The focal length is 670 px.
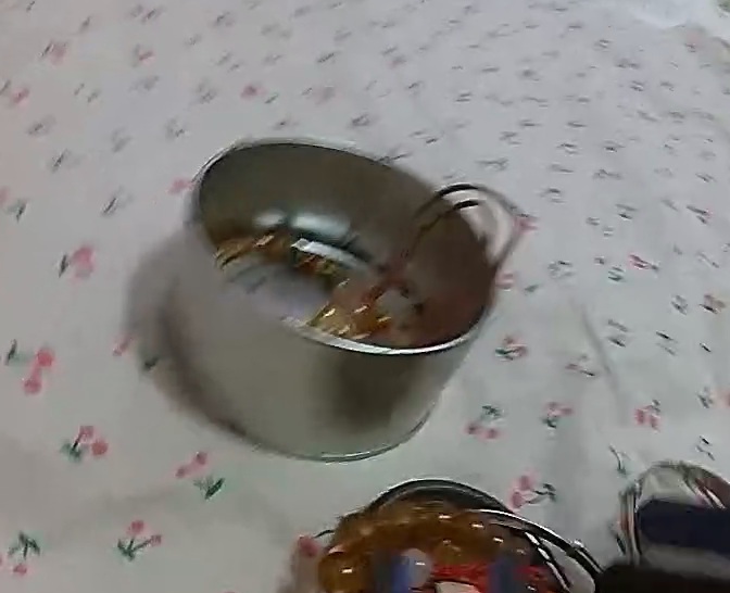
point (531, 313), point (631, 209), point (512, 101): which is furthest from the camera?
point (512, 101)

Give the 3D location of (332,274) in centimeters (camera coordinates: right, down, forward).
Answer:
(-1.2, -0.8, 25.2)

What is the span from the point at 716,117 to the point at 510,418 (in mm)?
449

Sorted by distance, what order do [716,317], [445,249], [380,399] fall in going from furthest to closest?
[716,317] → [445,249] → [380,399]

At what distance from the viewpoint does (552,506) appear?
0.219m

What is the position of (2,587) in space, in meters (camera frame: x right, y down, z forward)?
(-0.094, 0.069, 0.141)

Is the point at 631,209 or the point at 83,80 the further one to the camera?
the point at 631,209

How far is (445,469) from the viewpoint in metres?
0.215

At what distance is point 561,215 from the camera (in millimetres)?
330

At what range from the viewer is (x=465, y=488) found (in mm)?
206

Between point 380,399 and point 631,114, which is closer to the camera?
point 380,399

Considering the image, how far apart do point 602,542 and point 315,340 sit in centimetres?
12.8

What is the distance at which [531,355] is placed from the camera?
0.256 metres

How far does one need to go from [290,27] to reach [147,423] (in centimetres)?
28.9

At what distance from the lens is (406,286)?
0.244m

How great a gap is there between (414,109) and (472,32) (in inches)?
6.13

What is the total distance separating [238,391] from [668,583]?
0.431 ft

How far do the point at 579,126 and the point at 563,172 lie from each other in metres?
0.074

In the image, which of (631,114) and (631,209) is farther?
(631,114)

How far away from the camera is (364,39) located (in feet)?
1.338

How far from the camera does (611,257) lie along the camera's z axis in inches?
12.50

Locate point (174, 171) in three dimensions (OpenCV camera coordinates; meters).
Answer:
(-0.079, -0.053, 0.268)

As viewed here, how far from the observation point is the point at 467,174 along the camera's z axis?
1.087 feet
